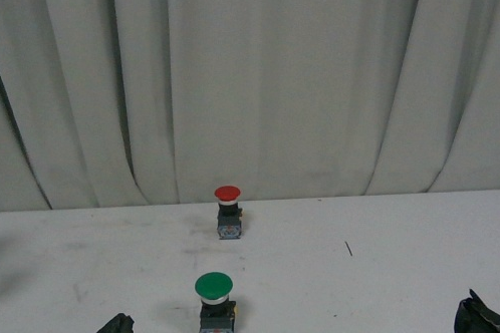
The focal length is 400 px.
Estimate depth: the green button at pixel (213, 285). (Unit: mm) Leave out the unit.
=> 403
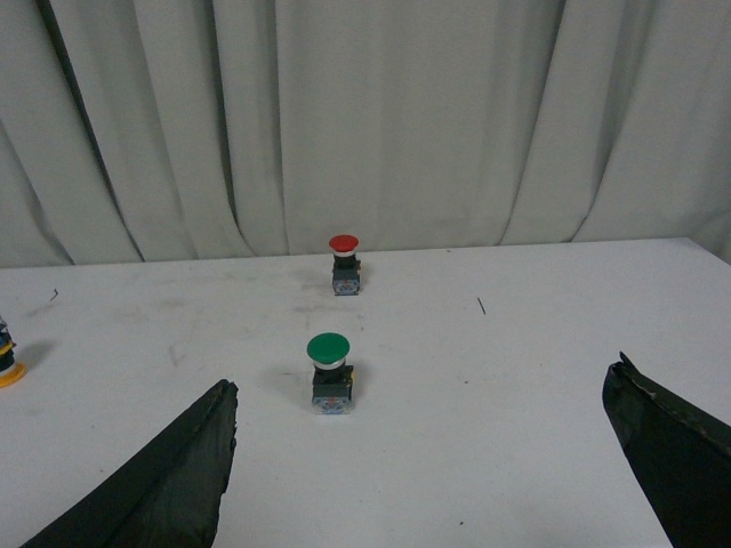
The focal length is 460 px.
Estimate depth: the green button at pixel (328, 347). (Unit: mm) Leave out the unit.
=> 404
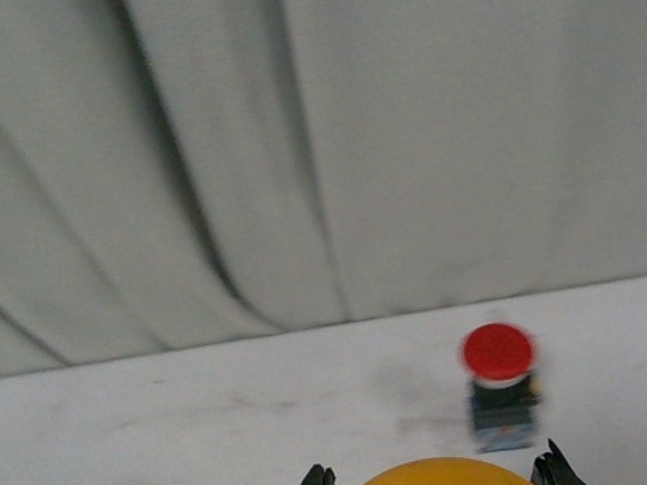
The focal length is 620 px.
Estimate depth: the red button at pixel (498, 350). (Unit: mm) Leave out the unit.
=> 314
